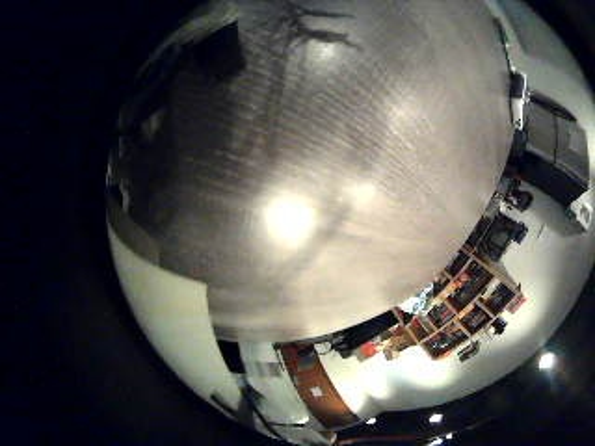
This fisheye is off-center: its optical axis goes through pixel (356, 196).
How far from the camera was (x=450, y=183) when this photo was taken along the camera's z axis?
153mm

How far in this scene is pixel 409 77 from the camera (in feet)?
0.232

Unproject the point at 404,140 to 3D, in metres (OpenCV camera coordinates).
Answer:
(0.033, -0.040, 0.091)

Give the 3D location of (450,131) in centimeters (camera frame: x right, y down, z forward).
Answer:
(9.1, -6.4, 11.2)

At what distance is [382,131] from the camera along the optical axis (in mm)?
81

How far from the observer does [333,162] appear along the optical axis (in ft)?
0.249

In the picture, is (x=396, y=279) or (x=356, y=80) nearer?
(x=356, y=80)

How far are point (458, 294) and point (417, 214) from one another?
7.273 feet

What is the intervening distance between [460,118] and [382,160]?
4.30 inches

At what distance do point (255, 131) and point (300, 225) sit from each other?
0.194ft

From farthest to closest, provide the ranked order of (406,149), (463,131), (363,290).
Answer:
1. (363,290)
2. (463,131)
3. (406,149)

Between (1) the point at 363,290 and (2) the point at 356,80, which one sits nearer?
(2) the point at 356,80

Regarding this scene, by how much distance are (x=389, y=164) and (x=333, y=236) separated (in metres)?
0.066

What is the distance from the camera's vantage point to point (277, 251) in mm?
84

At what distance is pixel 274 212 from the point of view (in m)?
0.072

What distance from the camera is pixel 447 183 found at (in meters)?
0.147

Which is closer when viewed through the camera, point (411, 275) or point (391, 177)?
point (391, 177)

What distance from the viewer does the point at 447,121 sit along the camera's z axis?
4.10 inches

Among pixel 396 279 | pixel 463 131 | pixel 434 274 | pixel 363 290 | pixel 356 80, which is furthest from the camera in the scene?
pixel 434 274

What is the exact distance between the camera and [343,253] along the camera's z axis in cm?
11.5

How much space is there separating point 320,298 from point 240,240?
11.6cm

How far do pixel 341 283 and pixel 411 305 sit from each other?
1.426 m

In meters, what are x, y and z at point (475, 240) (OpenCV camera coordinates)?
(1.630, 0.612, 1.506)
